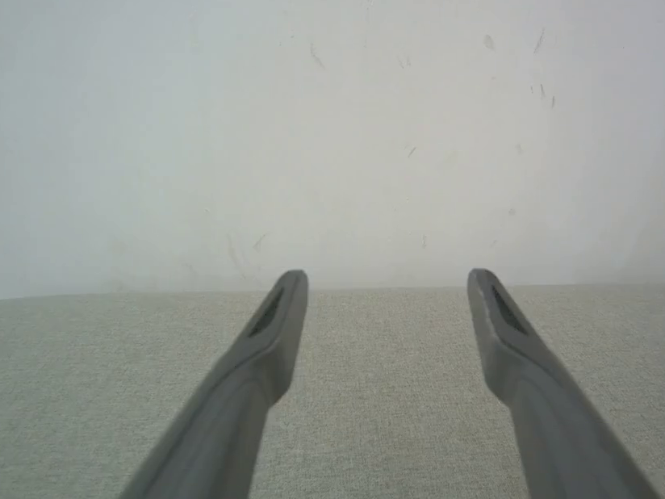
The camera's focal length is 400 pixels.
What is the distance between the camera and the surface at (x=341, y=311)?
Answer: 375 mm
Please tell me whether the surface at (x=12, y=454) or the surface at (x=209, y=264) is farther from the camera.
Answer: the surface at (x=209, y=264)
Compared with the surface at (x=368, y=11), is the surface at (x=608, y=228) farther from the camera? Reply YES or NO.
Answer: YES
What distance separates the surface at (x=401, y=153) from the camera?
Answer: 483 mm
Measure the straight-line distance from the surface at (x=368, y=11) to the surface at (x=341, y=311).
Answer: 315 mm
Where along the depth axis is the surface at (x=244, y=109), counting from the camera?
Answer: 468 mm
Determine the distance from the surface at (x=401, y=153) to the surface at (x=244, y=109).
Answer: 189 mm
